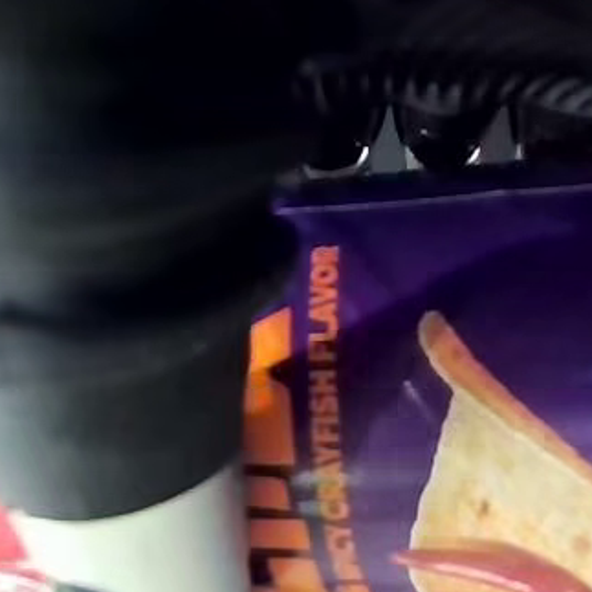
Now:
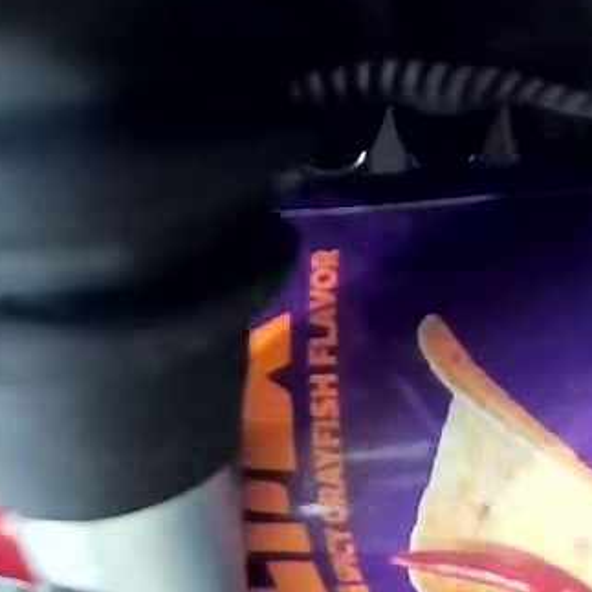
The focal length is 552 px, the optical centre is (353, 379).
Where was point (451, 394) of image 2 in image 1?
moved
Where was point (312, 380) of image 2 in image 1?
moved
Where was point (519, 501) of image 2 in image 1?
moved
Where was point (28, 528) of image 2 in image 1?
on the gripper
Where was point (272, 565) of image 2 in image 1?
on the gripper
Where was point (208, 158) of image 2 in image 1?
on the gripper
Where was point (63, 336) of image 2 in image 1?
on the gripper
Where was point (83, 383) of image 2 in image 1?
on the gripper
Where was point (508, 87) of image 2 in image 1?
on the gripper
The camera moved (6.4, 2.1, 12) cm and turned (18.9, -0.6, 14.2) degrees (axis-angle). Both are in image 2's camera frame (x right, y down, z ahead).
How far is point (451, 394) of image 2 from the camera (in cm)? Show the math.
Match in image 1: it moved, so can't triangulate
Estimated depth ≈ 6.9 cm
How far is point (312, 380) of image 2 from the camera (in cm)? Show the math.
Match in image 1: it moved, so can't triangulate
Estimated depth ≈ 7.1 cm
